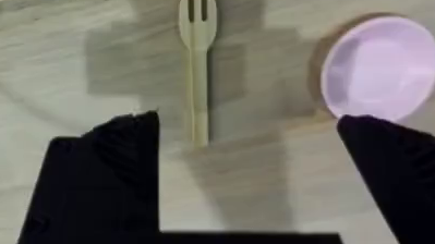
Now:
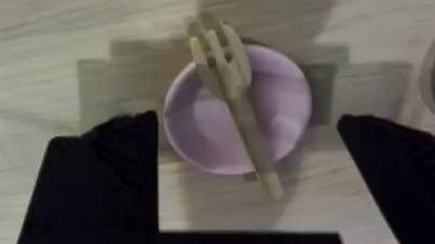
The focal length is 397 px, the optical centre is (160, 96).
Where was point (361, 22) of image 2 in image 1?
out of view
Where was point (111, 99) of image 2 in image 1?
[275, 70]
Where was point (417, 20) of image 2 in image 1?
out of view
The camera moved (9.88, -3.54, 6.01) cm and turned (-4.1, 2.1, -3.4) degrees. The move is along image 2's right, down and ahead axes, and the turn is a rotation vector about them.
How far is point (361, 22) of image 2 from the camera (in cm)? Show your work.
Match in image 1: out of view, so can't triangulate
Depth by eye ≈ 20.3 cm
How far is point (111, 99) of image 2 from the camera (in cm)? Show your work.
Match in image 1: (275, 70)
Lens distortion: small
Corrected for the turn = (275, 70) rotated by (4.1, -2.1, 3.4) degrees = (262, 48)
Parallax in x = 262 − 111 = 151 px
Pixels from centre = 262 − 160 = 102 px
Depth = (focal length × move right − pixels from centre × move ahead) ÷ parallax = (397 × 9.88 − 102 × 6.01) ÷ 151 = (3922.36 − 613.02) ÷ 151 = 3309.34 ÷ 151 = 21.9 cm
